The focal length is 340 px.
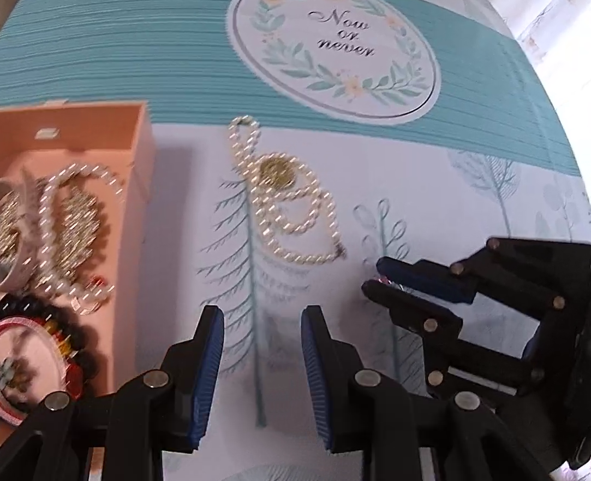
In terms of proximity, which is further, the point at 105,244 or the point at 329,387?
the point at 105,244

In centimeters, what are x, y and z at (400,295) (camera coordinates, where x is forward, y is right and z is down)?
(17.3, 5.7, 3.0)

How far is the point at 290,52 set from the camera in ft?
0.789

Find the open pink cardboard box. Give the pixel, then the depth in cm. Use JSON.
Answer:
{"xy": [132, 229], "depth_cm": 15.1}

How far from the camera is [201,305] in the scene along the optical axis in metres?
0.176

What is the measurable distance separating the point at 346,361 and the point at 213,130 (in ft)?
0.553

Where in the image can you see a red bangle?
(16, 371)

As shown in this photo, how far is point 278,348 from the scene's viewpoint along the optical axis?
18.1 cm

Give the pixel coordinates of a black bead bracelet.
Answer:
(26, 344)

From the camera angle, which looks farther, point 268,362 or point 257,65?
point 257,65

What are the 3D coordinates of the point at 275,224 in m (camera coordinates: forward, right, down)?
(0.199, -0.012, -0.010)

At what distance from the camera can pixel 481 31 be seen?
349mm

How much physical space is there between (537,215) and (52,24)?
1.634ft

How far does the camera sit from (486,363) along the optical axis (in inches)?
5.09

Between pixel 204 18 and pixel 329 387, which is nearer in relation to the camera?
pixel 329 387

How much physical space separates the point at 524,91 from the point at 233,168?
394mm

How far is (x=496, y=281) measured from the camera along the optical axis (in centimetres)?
15.2

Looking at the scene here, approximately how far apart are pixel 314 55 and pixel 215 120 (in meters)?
0.108

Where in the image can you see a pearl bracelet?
(48,229)

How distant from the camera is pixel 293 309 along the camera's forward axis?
189 mm

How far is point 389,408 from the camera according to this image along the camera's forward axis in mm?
72
